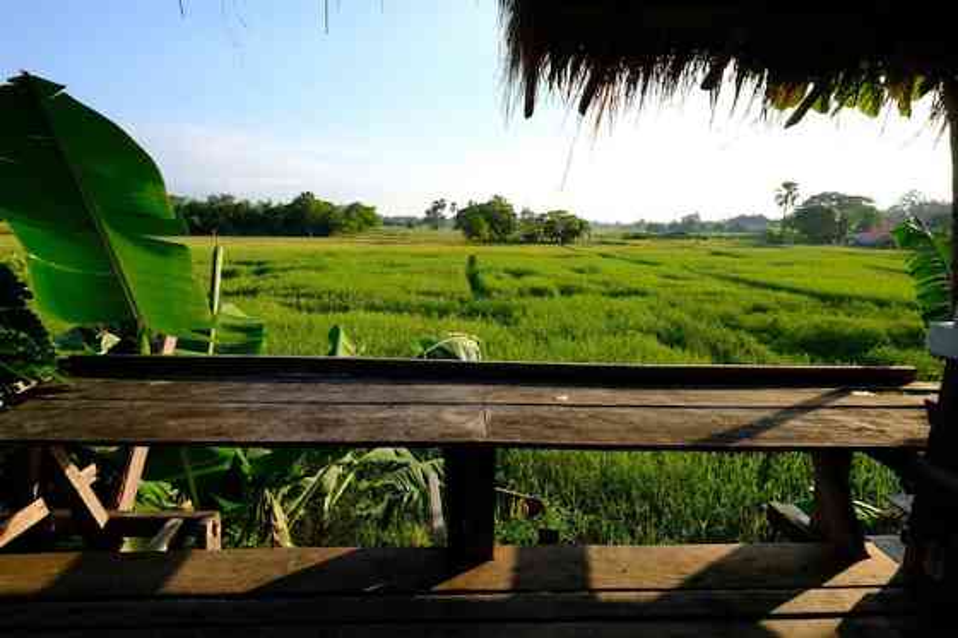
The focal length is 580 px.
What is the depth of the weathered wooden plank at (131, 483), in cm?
165.6
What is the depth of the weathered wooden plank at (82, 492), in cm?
143.8
